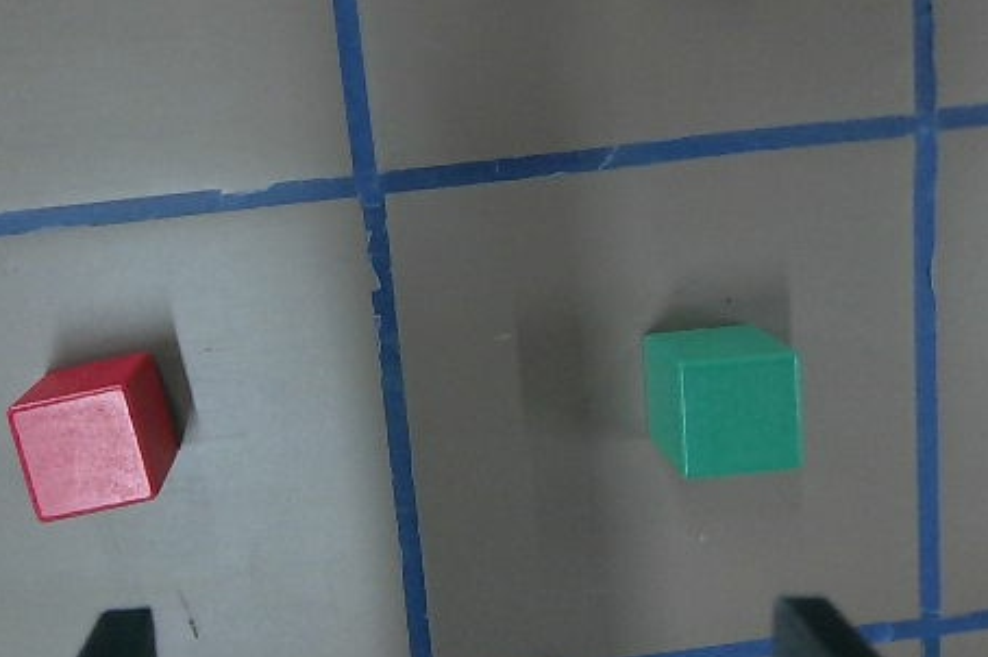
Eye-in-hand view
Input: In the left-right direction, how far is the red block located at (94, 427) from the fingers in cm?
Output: It's 12.4cm left.
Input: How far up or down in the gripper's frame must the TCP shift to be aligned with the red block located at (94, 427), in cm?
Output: You'd move 3.3cm down.
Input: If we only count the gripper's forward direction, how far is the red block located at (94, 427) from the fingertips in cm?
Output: Looks like 22.9cm.
